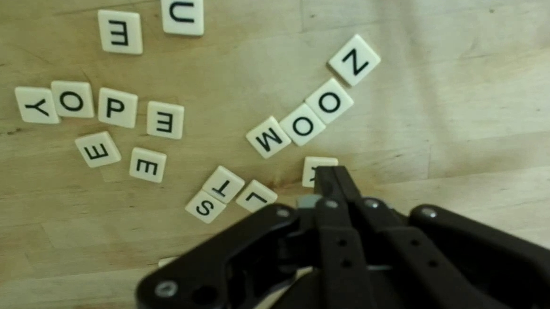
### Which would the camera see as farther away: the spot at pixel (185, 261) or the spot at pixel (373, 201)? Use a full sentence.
Comparing how far the spot at pixel (185, 261) and the spot at pixel (373, 201) are from the camera, the farther is the spot at pixel (373, 201).

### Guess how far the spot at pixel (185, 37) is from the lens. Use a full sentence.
Looking through the camera, the spot at pixel (185, 37) is about 16.7 cm away.

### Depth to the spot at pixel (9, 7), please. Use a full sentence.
The camera sees the spot at pixel (9, 7) at a depth of 15.8 cm.

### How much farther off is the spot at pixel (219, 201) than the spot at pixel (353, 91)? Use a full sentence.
The spot at pixel (219, 201) sits deeper in the scene than the spot at pixel (353, 91), by 2.8 cm.

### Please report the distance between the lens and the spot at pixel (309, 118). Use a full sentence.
The spot at pixel (309, 118) has a depth from the camera of 18.4 cm.

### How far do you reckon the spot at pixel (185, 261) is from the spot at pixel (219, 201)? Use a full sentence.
The vector from the spot at pixel (185, 261) to the spot at pixel (219, 201) has a length of 11.5 cm.

